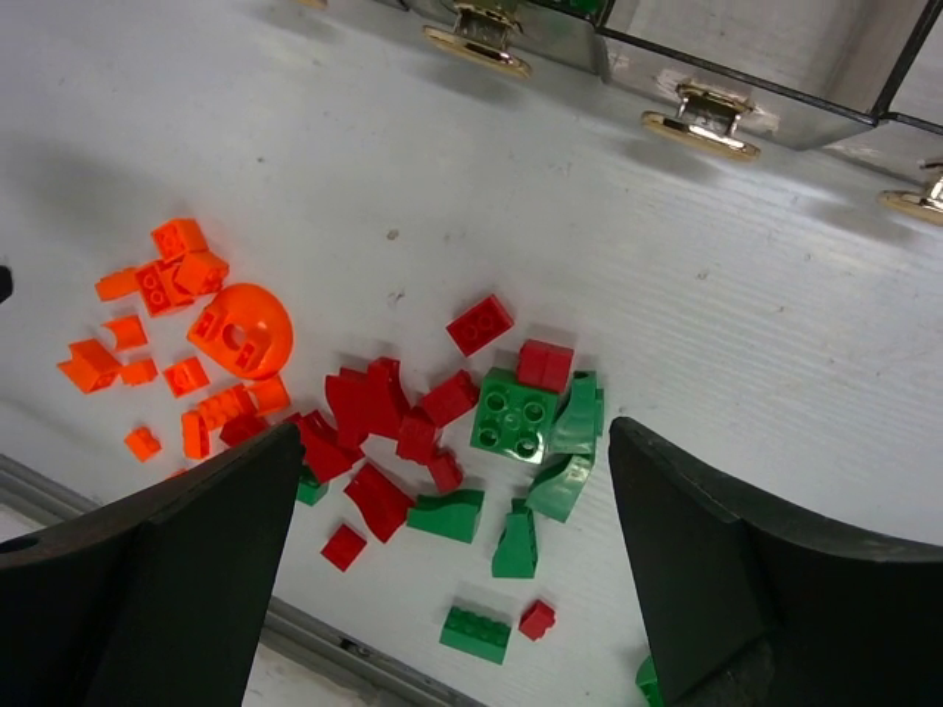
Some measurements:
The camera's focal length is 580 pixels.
Query: Does the green brick seen at column 516, row 413 fit in 0.8 in of space side to side?
Result: no
